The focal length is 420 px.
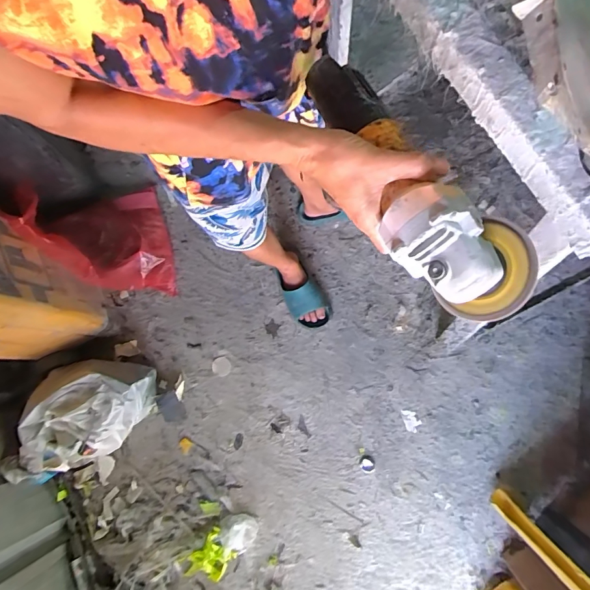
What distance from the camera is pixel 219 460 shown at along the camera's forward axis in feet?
3.76

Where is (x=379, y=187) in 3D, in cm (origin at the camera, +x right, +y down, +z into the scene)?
(7.3, -9.3, 36.4)

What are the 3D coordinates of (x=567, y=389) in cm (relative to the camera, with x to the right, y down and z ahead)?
(72.7, 25.3, 111.9)

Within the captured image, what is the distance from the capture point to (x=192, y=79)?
0.992 feet

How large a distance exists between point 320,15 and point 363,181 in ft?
0.57

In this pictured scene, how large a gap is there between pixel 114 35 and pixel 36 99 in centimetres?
9.8

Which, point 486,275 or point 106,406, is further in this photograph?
point 106,406

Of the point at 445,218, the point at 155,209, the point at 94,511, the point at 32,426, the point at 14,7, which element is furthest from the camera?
the point at 155,209

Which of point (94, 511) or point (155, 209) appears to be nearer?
point (94, 511)

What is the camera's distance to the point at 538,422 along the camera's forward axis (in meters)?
1.12

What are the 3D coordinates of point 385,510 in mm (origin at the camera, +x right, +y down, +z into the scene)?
(240, 569, 1110)

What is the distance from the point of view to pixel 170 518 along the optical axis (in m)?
1.11

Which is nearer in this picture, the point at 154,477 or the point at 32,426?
the point at 32,426

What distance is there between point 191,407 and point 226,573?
1.407 ft

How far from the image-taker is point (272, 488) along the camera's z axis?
1136 millimetres

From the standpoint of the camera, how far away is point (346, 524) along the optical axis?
1.10 metres

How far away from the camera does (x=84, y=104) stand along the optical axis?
0.34m

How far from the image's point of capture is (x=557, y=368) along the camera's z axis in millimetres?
1134

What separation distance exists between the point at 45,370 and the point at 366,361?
2.846 feet

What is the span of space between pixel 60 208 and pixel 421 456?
118.3cm

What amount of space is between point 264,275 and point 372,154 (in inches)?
37.16

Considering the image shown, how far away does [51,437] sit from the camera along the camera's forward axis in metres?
1.01

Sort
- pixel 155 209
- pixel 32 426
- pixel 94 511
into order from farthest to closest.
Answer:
pixel 155 209, pixel 94 511, pixel 32 426
